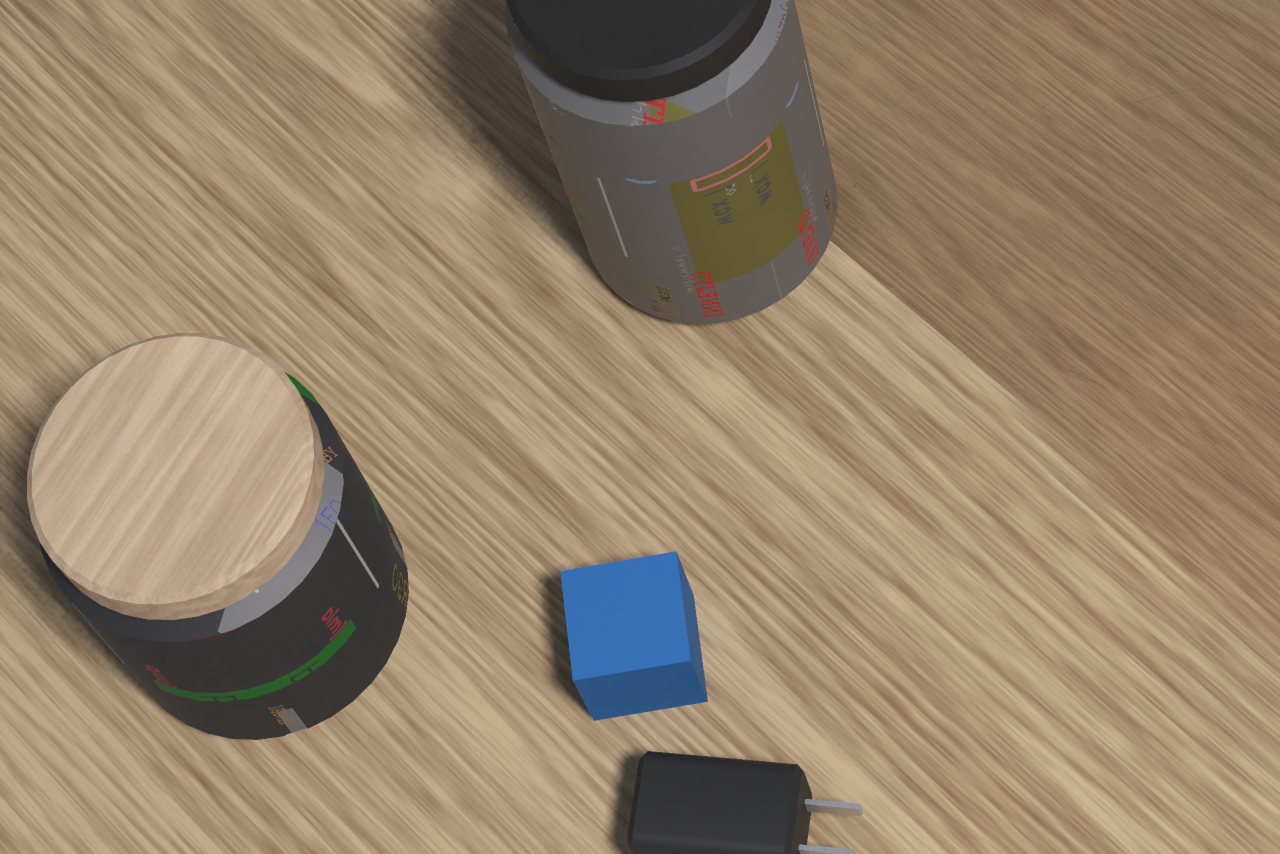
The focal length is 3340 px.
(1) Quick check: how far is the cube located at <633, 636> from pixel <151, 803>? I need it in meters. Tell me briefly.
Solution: Roughly 0.149 m in a straight line.
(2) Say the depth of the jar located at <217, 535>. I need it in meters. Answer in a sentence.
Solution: Its depth is about 0.855 m.
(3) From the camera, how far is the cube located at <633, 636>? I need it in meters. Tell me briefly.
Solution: Approximately 0.901 m.
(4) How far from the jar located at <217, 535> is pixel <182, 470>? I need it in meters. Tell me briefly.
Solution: Somewhere around 0.022 m.
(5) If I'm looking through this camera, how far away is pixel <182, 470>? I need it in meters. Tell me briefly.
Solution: About 0.864 m from the camera.
